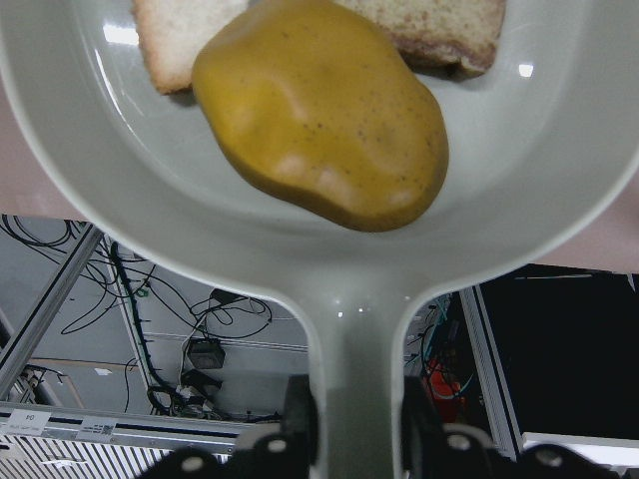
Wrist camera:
Taking depth into account, the surface at [496, 66] and the surface at [100, 99] are 16.1 cm apart.
Straight-line distance, the surface at [17, 210] to the surface at [62, 209]: 4.9 cm.
The image puts the surface at [375, 393] at a depth of 13.3 cm.
From the lens, the surface at [62, 209] is about 52.4 cm away.
The surface at [17, 210] sits 52.0 cm from the camera.
The surface at [355, 236] lies at roughly 18.6 cm from the camera.
